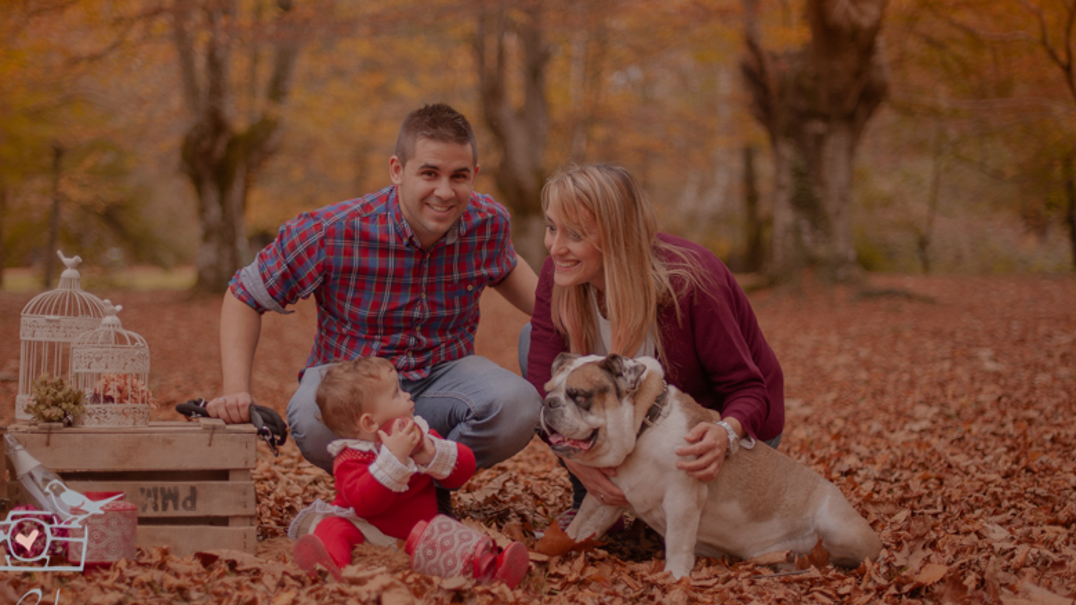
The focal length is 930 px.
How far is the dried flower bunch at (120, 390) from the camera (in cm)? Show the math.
Opposite edges: (87, 395), (151, 396)
True span ≈ 27.5 cm
Span in pixels = √((151 - 87)² + (396 - 395)²) = 64 px
Distance = focal length × true span / span in pixels = 930 × 27.5 / 64 = 399.6 cm
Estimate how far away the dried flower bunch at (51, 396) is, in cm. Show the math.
Opposite edges: (34, 387), (84, 409)
True span ≈ 22.8 cm
Span in pixels = √((84 - 34)² + (409 - 387)²) = 55 px
Distance = focal length × true span / span in pixels = 930 × 22.8 / 55 = 385.5 cm
